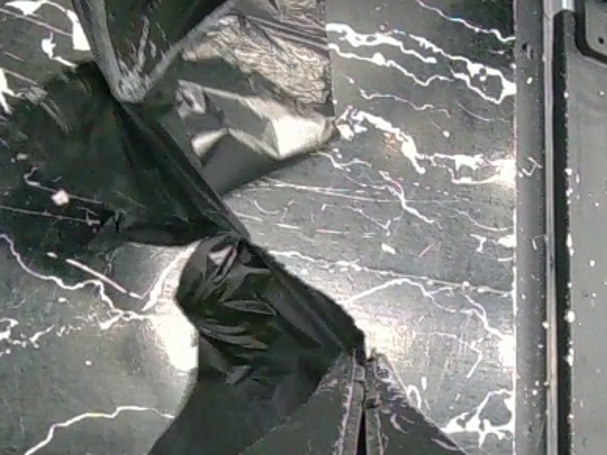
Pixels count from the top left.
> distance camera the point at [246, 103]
About 32.3 cm.
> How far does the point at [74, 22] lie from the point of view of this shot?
About 31.3 cm from the camera.
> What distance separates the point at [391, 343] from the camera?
About 32.9 cm from the camera.
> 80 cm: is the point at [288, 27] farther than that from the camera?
no
